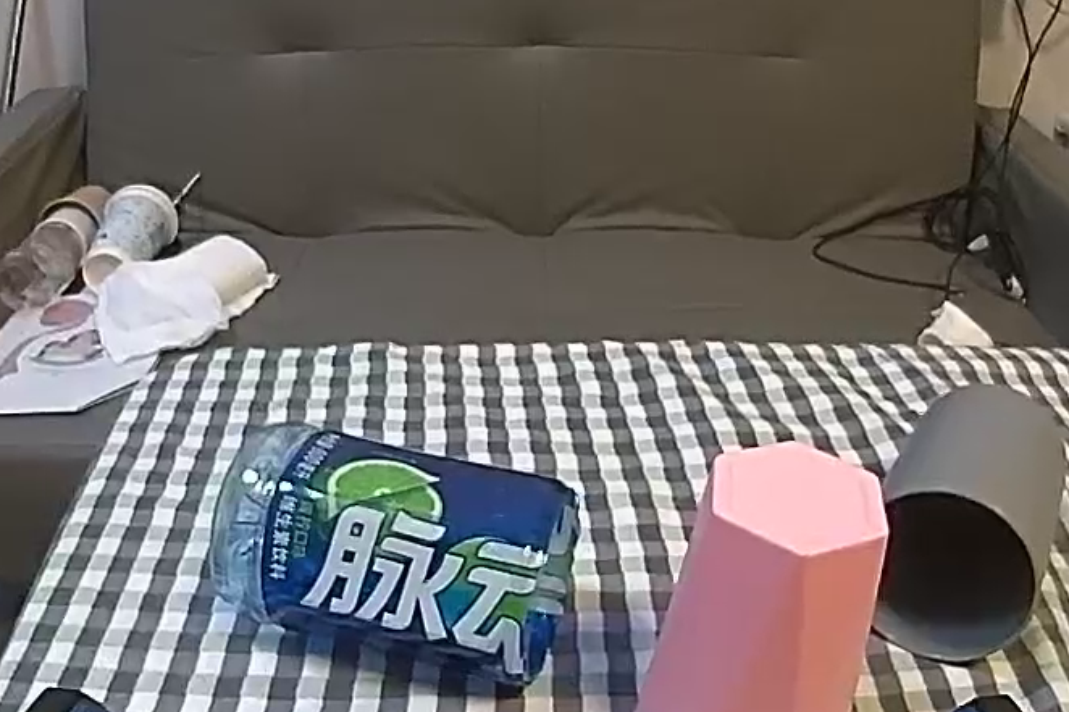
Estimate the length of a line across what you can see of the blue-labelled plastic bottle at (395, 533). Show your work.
True span ≈ 6.2 cm
Edges: (372, 640), (414, 451)
Apparent span = √((414 - 372)² + (640 - 451)²) = 194 px
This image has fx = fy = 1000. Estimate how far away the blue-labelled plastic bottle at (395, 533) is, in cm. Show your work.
Distance = focal length · true span / apparent span = 1000 · 6.2 / 194 = 32.0 cm
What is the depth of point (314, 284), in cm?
106.7
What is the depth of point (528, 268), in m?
1.123
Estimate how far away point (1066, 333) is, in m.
1.031
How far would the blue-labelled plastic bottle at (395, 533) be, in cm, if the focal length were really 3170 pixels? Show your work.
Distance = focal length · true span / apparent span = 3170 · 6.2 / 194 = 101.3 cm
